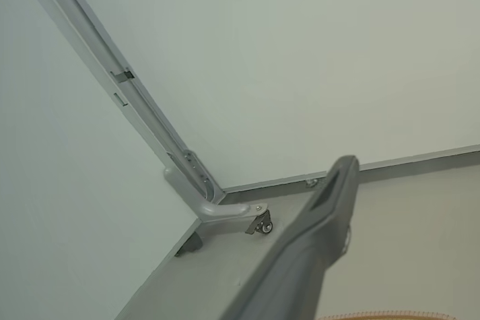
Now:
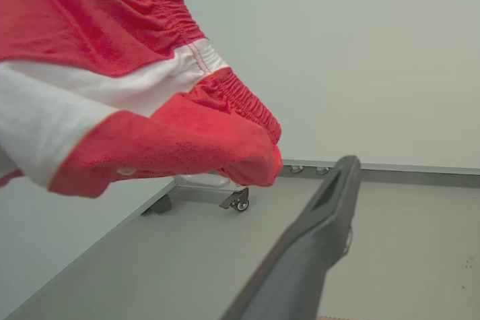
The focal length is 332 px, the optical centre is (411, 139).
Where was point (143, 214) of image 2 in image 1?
[177, 255]
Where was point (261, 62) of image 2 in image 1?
[253, 87]
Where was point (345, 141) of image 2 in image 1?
[350, 145]
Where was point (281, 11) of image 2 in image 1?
[259, 33]
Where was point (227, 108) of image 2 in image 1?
moved
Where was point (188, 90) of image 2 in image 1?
moved
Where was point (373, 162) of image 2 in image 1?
[382, 160]
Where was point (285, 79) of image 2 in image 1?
[279, 98]
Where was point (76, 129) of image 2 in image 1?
moved
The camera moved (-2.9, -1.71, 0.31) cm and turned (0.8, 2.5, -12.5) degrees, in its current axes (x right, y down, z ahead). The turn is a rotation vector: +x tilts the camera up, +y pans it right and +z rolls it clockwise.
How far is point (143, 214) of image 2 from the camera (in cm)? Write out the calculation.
Match in image 1: (177, 255)
Lens distortion: too large to triangulate
Estimated depth ≈ 92.5 cm
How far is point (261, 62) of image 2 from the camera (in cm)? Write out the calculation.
Match in image 1: (253, 87)
Lens distortion: small
Corrected for the turn = (253, 87) rotated by (-0.8, -2.5, 12.5) degrees = (250, 56)
Parallax in x = 250 - 261 = -11 px
Pixels from centre = 250 - 411 = -161 px
Depth = (focal length × move right - pixels from centre × move ahead) / parallax = (332 × (-2.9) - (-161) × 0.31) / (-11) = (-962.8 - (-49.91)) / (-11) = -912.89 / (-11) = 83.0 cm
